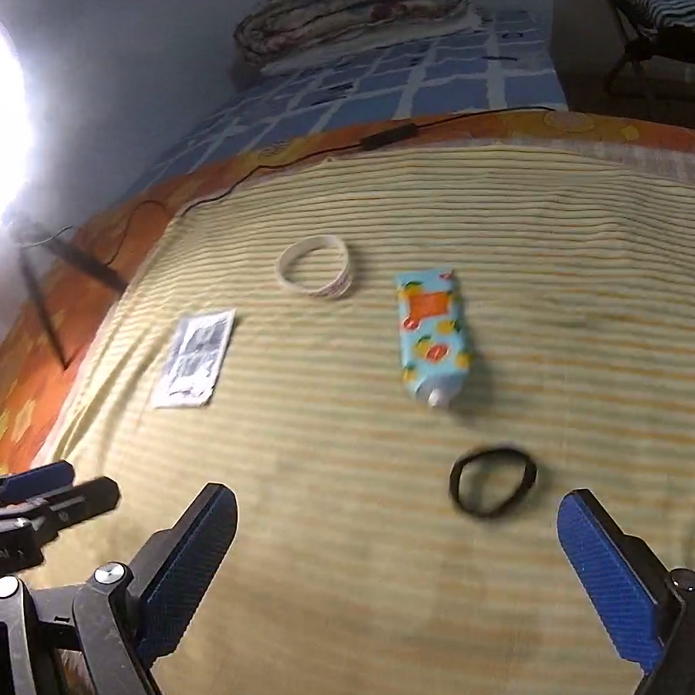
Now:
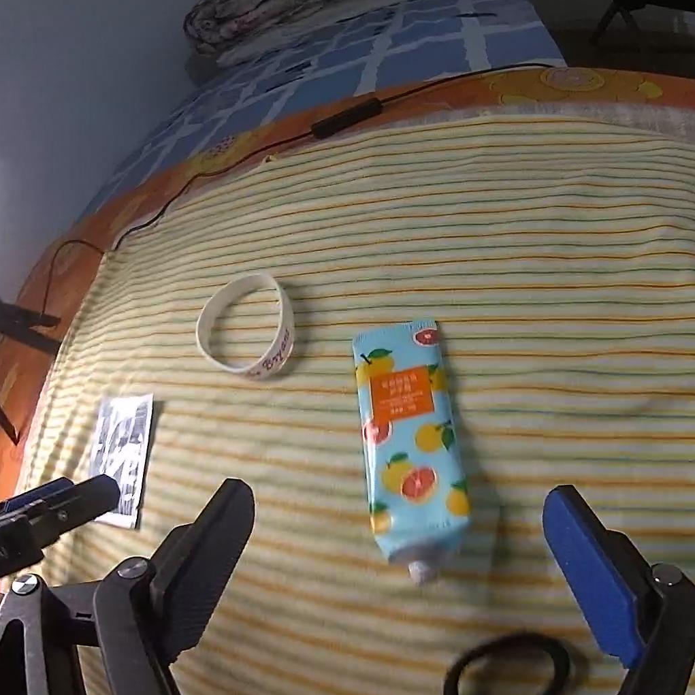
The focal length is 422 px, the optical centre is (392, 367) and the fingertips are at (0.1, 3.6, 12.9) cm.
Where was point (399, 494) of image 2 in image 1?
[424, 358]
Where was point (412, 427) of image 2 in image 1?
[434, 321]
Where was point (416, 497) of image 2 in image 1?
[435, 360]
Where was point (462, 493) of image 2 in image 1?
[465, 356]
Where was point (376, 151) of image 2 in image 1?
[415, 162]
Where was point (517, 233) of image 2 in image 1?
[510, 222]
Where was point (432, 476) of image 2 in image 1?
[446, 348]
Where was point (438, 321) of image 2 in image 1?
[454, 270]
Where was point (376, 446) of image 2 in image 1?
[410, 333]
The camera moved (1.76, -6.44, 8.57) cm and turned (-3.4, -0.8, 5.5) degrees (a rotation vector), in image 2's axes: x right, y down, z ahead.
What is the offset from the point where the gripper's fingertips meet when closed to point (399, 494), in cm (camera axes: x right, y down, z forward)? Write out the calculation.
In image 1: (424, 358)
Lens distortion: small
Corrected for the turn = (424, 358) rotated by (3.4, 0.8, -5.5) degrees = (428, 330)
Shift in y = 330 - 494 = -164 px
Pixels from centre = 330 - 367 = -37 px
Depth = (focal length * move down - pixels from centre * move ahead) / shift = (422 * (-6.44) - (-37) * 8.57) / (-164) = (-2717.68 - (-317.09)) / (-164) = -2400.59 / (-164) = 14.6 cm
Right of the camera = (x - centre x) * depth / focal length = (399 - 392) * 14.6 / 422 = 0.2 cm
Down from the camera = (y - centre y) * depth / focal length = (494 - 367) * 14.6 / 422 = 4.4 cm
From the fingertips = (right, down, depth) - fingertips = (0.2, 4.4, 14.6) - (0.1, 3.6, 12.9) = (0.1, 0.8, 1.7) cm
Is that point where the fingertips would close? maybe
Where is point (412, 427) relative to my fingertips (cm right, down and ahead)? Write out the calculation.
In image 1: (434, 321)
Lens distortion: small
Corrected for the turn = (434, 321) rotated by (3.4, 0.8, -5.5) degrees = (434, 291)
Shift in y = 291 - 427 = -136 px
Pixels from centre = 291 - 367 = -76 px
Depth = (focal length * move down - pixels from centre * move ahead) / shift = (422 * (-6.44) - (-76) * 8.57) / (-136) = (-2717.68 - (-651.32)) / (-136) = -2066.36 / (-136) = 15.2 cm
Right of the camera = (x - centre x) * depth / focal length = (412 - 392) * 15.2 / 422 = 0.7 cm
Down from the camera = (y - centre y) * depth / focal length = (427 - 367) * 15.2 / 422 = 2.2 cm
From the fingertips = (right, down, depth) - fingertips = (0.7, 2.2, 15.2) - (0.1, 3.6, 12.9) = (0.6, -1.4, 2.3) cm
Is that point where the fingertips would close? no
